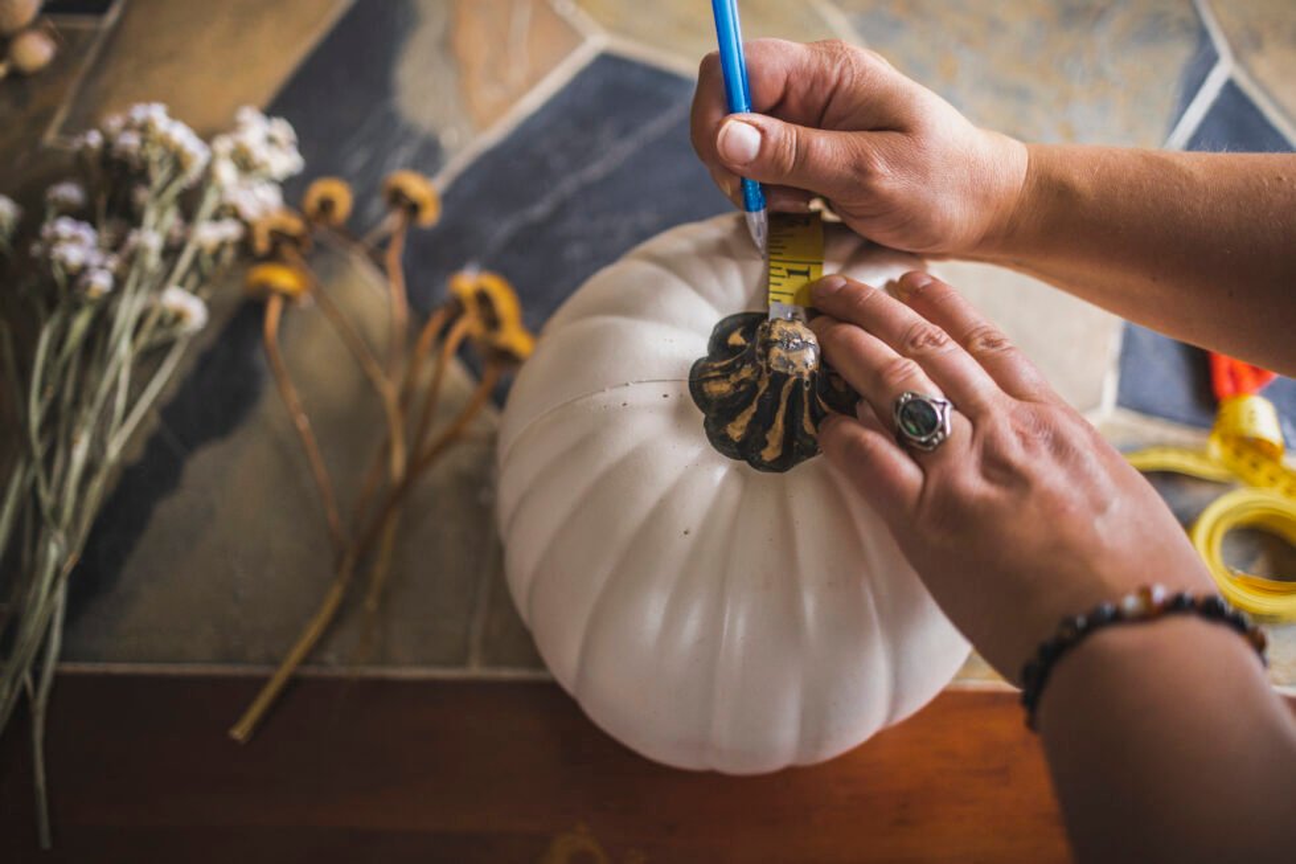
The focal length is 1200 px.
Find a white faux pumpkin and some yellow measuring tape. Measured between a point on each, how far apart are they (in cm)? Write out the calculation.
White faux pumpkin: at (701, 533), depth ≈ 40.5 cm
Yellow measuring tape: at (794, 258), depth ≈ 43.6 cm
Offset across the image ≈ 10.3 cm
Depth offset = 43.6 − 40.5 = 3.1 cm
Straight-line distance = √(offset across the image² + depth offset²) = √(10.3² + 3.1²) = 10.8 cm
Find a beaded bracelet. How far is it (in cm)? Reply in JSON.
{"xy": [1127, 614], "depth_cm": 33.3}
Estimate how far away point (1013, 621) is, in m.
0.350
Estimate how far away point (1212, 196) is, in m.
0.424
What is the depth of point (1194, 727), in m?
0.318
